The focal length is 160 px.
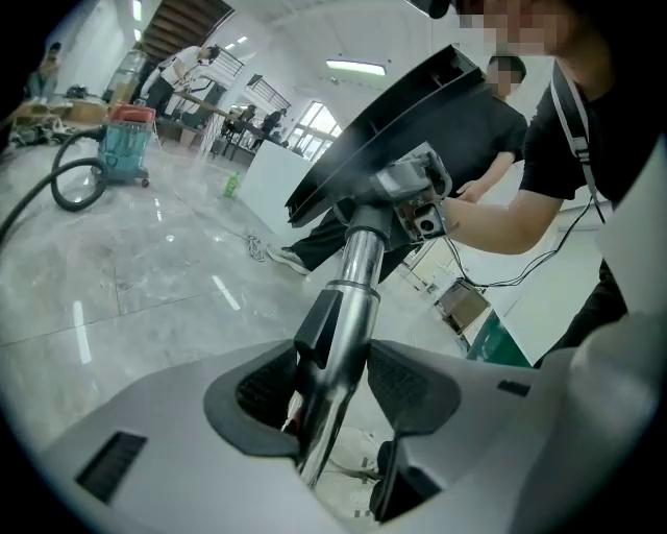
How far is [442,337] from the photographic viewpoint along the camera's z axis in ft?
5.201

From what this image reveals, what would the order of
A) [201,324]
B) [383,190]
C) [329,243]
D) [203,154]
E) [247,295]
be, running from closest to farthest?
1. [383,190]
2. [201,324]
3. [247,295]
4. [329,243]
5. [203,154]

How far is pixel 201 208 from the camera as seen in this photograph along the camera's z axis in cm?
76.8

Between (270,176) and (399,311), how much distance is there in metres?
1.613

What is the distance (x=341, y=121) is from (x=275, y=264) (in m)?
5.661

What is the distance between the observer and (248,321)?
46.7 centimetres

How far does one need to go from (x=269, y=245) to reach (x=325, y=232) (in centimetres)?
38.4

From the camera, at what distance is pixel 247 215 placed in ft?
3.534

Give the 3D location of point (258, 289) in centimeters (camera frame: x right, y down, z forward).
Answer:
(-30.3, 10.4, 61.2)

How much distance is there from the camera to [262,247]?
85.5 centimetres

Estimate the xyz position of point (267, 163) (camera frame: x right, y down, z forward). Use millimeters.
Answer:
(-525, -816, 1093)

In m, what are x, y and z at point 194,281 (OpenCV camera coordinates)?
(-0.470, 0.058, 0.435)

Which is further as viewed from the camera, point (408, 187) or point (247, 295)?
point (247, 295)

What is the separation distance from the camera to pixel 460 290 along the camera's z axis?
7.828 feet

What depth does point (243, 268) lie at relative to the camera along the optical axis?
2.110 ft

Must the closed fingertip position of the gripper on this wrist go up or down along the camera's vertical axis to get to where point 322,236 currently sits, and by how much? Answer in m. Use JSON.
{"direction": "up", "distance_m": 0.192}

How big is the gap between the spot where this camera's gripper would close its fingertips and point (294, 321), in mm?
536

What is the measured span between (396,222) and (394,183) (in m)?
0.092

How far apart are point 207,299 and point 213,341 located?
0.148 m

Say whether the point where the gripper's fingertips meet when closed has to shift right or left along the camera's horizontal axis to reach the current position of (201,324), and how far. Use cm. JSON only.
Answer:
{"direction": "left", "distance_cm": 37.7}

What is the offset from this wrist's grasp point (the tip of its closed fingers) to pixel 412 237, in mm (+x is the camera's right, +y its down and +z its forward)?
(105, -92, 97)

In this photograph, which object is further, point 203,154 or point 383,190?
point 203,154

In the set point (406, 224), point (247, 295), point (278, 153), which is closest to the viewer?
point (406, 224)

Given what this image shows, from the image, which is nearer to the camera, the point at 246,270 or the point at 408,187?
the point at 408,187

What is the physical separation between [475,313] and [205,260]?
341.6cm

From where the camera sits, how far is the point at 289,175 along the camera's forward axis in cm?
101.7

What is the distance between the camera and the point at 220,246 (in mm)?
647
